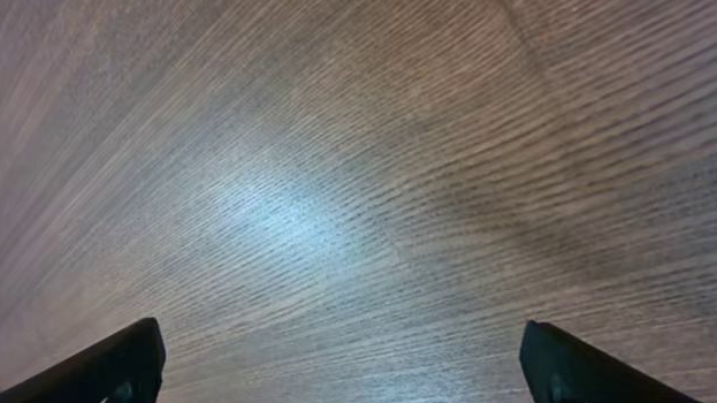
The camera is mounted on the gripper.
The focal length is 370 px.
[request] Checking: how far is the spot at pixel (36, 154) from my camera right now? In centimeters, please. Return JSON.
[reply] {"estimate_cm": 29.2}
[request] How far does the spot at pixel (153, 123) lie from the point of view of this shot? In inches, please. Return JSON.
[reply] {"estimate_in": 8.8}
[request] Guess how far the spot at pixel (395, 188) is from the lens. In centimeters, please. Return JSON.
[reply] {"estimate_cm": 15.9}
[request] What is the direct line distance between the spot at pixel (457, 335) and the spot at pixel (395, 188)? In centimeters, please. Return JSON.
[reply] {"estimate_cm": 6.6}
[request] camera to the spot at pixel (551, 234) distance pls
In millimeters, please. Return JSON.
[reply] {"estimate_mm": 134}
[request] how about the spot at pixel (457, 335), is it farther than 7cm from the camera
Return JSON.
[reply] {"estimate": true}
